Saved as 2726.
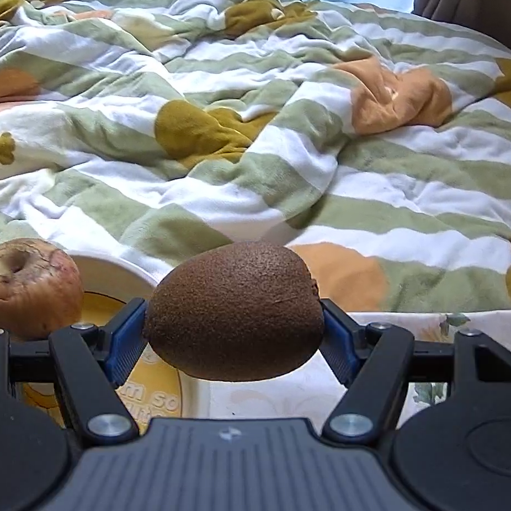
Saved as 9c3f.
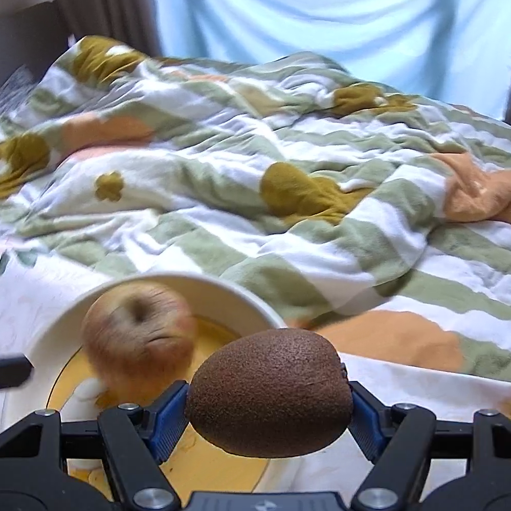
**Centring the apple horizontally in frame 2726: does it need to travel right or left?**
Right.

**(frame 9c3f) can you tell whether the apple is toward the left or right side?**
Left.

